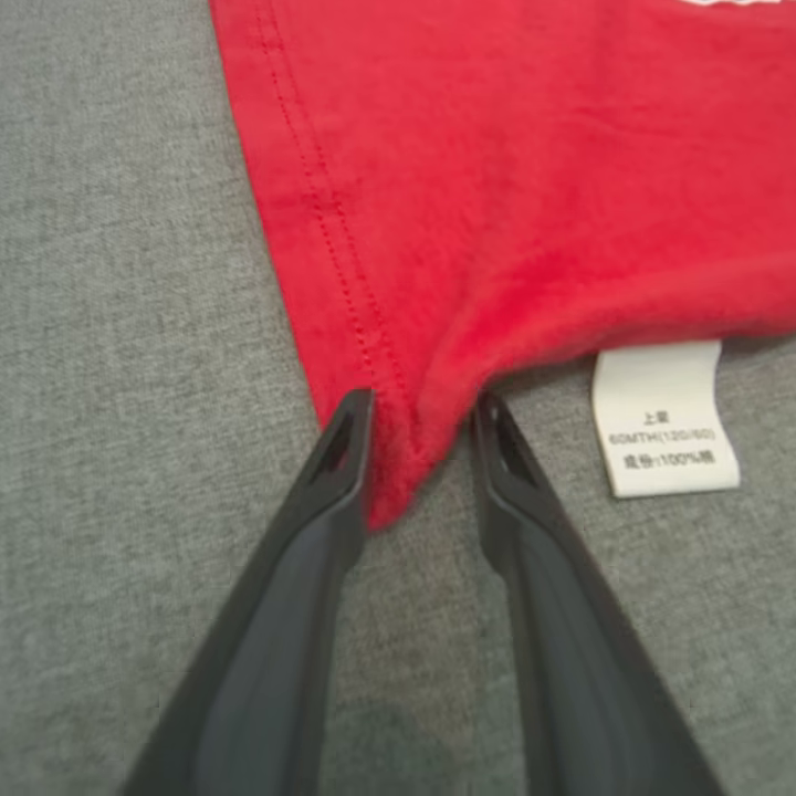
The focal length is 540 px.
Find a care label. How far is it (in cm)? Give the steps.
Location: (669, 454)
Opposite edges: (598, 430), (717, 412)
Size in pixels = sqrt((717 - 598)**2 + (430 - 412)**2) = 120 px
True size ~ 2.4 cm
Distance = focal length * true size / size in pixels = 540 * 2.4 / 120 = 10.8 cm
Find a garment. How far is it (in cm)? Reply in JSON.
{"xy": [566, 178], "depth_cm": 12.5}
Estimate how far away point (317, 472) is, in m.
0.08
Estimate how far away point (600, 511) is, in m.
0.10
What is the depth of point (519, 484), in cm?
8.0
